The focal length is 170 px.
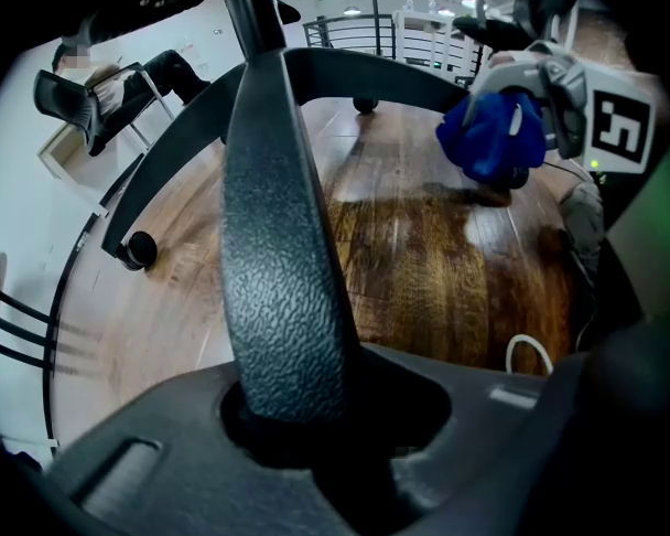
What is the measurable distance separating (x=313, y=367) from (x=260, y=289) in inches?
1.92

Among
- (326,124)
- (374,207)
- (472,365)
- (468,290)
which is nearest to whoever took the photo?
(472,365)

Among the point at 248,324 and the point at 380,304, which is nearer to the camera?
the point at 248,324

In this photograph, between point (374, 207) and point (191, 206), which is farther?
point (191, 206)

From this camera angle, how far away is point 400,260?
0.157 m

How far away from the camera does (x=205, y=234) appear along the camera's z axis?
0.206 m

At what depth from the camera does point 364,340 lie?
13.0 centimetres

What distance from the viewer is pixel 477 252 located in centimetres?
15.0

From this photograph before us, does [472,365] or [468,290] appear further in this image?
[468,290]

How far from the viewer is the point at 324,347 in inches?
3.03

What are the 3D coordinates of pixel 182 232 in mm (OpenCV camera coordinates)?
(-257, -59, 216)

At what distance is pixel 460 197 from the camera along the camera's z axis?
0.184 m

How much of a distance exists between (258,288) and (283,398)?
0.197 feet

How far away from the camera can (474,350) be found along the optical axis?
0.370 feet

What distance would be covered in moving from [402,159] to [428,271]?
19.7cm

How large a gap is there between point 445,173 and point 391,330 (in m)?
0.244

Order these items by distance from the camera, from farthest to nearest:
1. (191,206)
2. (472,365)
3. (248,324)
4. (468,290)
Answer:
1. (191,206)
2. (468,290)
3. (472,365)
4. (248,324)

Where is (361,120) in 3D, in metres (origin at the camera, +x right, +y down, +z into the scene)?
(0.066, -0.348, 0.312)

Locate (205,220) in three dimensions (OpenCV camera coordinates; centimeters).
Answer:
(-20.8, -7.7, 22.0)

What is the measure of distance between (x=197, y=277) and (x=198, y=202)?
0.562ft

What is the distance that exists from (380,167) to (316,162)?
0.104 m

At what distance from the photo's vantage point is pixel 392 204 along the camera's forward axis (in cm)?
18.9

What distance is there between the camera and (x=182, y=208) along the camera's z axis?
24.6cm
